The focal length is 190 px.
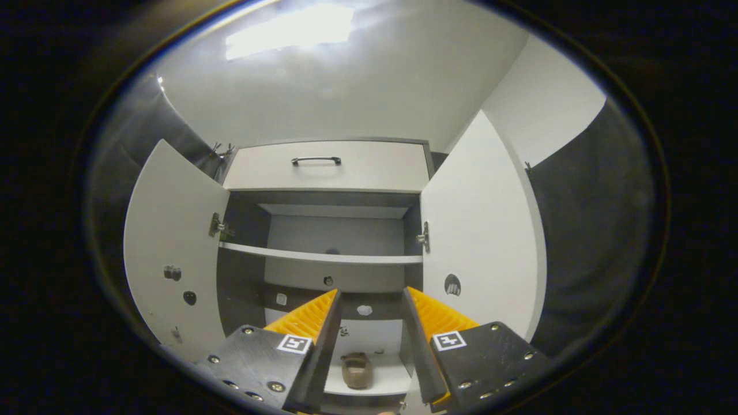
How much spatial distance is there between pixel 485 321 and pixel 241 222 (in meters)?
0.597

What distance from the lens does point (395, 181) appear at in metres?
0.399

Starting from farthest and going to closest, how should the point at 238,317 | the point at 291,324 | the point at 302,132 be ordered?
the point at 302,132, the point at 238,317, the point at 291,324

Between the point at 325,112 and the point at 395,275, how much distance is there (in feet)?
5.802

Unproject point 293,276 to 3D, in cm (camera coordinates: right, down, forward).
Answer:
(-27.5, 26.1, 58.4)

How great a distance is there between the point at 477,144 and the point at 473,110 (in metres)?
2.079

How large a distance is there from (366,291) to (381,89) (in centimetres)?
178.6

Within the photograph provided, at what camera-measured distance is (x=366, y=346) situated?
0.498 m

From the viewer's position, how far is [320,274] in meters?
0.596

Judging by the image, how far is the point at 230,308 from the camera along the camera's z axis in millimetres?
340

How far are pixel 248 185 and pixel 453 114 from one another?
2.084 metres

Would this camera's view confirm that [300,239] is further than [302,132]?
No

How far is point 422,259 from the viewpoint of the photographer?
358 mm

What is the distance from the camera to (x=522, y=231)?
113 mm

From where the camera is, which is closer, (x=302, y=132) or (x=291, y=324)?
(x=291, y=324)

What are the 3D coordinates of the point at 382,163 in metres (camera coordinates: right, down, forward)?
(0.028, -0.128, 0.420)

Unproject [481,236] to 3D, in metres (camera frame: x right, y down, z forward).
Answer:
(0.120, 0.030, 0.174)

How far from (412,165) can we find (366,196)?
0.462ft

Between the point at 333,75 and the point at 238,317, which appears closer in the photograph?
the point at 238,317

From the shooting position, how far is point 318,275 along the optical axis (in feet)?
1.947

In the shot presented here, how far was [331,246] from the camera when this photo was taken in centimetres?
61.7

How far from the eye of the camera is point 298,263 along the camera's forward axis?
23.79 inches

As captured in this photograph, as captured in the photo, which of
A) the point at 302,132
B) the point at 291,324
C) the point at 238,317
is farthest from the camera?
the point at 302,132
